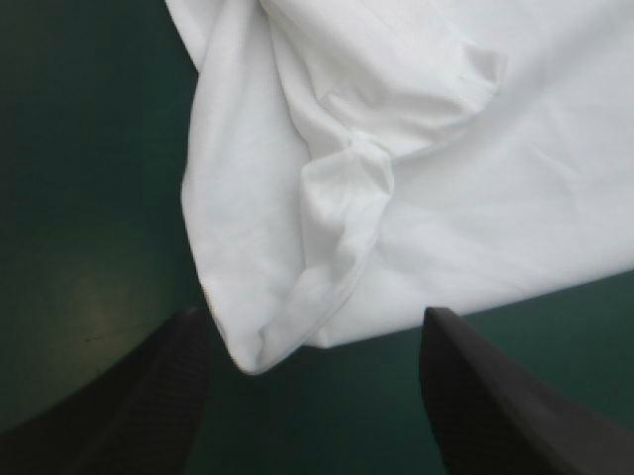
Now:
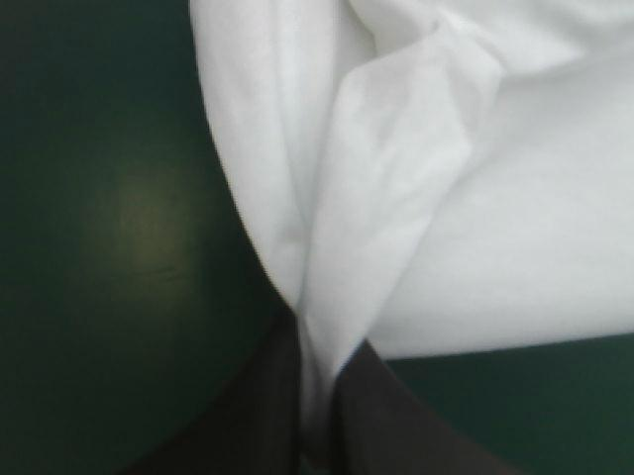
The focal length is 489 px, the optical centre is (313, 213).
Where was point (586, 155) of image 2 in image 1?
[424, 236]
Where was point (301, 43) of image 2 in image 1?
[252, 171]
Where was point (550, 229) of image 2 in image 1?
[407, 281]
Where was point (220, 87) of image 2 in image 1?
[202, 197]
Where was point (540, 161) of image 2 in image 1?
[397, 240]
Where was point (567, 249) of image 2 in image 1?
[418, 294]
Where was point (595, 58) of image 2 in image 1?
[421, 180]
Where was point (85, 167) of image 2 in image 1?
[106, 250]
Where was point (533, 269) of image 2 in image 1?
[398, 307]
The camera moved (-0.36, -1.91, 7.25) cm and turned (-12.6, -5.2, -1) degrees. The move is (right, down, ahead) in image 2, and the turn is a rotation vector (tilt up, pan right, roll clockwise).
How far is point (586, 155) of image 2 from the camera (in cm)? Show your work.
Same point in image 1: (424, 236)
Lens distortion: small
Corrected for the turn = (424, 236) rotated by (12.6, 5.2, 1) degrees = (474, 129)
Disparity in x = 474 - 586 = -112 px
Pixels from centre = 474 - 313 = 161 px
Depth = (focal length × move right - pixels from centre × move ahead) / disparity = (489 × (-0.36) - 161 × 7.25) / (-112) = (-176.04 - 1167.25) / (-112) = -1343.29 / (-112) = 12.0 cm
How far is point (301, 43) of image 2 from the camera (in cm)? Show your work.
Same point in image 1: (252, 171)
Lens distortion: small
Corrected for the turn = (252, 171) rotated by (12.6, 5.2, 1) degrees = (297, 59)
Disparity in y = 59 - 43 = 16 px
Pixels from centre = 59 - 213 = -154 px
Depth = (focal length × move down - pixels from centre × move ahead) / disparity = (489 × (-1.91) - (-154) × 7.25) / 16 = (-933.99 - (-1116.5)) / 16 = 182.51 / 16 = 11.4 cm
